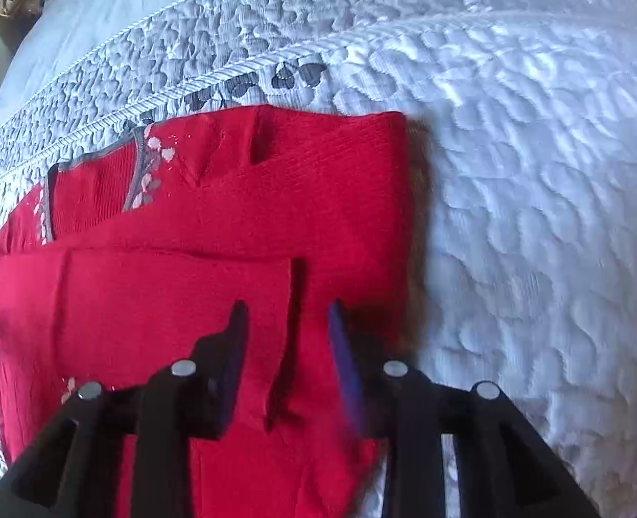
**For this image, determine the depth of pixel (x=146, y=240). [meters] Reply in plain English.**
The distance from the camera to pixel (x=146, y=240) is 0.180 meters.

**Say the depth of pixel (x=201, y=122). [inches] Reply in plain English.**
Pixel (x=201, y=122) has a depth from the camera of 7.3 inches.

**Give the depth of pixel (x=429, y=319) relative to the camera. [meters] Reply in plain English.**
Relative to the camera, pixel (x=429, y=319) sits at a depth of 0.132 meters.

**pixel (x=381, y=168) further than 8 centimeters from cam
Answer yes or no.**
yes

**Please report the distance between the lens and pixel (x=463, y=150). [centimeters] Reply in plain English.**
The estimated depth of pixel (x=463, y=150) from the camera is 13.7 centimeters.

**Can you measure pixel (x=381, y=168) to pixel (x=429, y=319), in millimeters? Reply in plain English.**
Straight-line distance, pixel (x=381, y=168) to pixel (x=429, y=319): 70 millimeters.

